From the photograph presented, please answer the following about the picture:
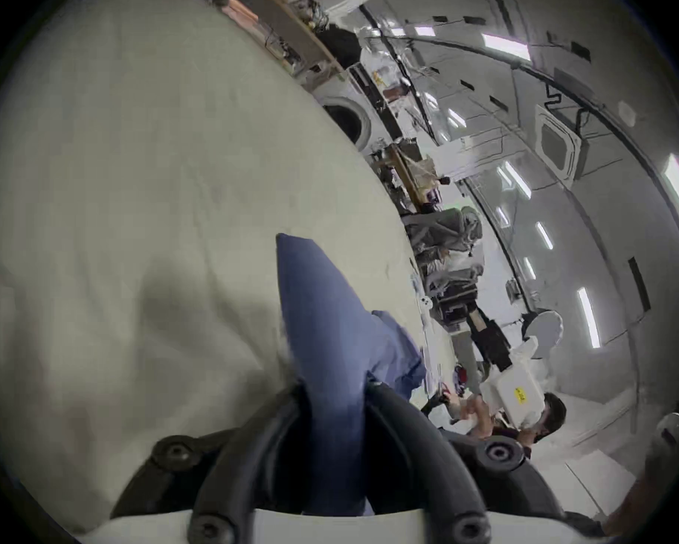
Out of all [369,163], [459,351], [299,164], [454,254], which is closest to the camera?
[299,164]

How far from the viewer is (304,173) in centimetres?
34.5

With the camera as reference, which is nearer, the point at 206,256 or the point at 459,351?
the point at 206,256

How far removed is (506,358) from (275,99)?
26.00 inches

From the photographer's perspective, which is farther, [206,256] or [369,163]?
[369,163]

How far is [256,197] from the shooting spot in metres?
0.220

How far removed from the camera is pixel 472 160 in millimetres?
5267

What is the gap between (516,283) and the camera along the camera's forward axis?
18.066ft

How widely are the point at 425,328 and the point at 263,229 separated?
0.804 meters

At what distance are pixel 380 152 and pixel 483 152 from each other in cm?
628.5

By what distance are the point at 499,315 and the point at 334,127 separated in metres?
7.371

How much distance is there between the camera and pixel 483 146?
479.2 cm

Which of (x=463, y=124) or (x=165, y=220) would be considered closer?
(x=165, y=220)

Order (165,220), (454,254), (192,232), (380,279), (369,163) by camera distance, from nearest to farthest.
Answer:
(165,220) < (192,232) < (380,279) < (369,163) < (454,254)

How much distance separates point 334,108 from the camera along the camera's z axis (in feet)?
3.346

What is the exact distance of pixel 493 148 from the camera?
15.582 ft

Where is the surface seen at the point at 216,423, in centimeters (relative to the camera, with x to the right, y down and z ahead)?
(-8.7, 10.7, 10.8)

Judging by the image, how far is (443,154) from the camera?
547.3cm

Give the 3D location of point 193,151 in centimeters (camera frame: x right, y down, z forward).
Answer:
(-14.2, -11.9, 15.3)

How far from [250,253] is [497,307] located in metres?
7.651

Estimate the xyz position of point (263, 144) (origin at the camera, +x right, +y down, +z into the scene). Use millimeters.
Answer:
(-110, -187, 261)

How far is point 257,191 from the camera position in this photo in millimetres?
225

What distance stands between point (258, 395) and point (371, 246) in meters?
0.445
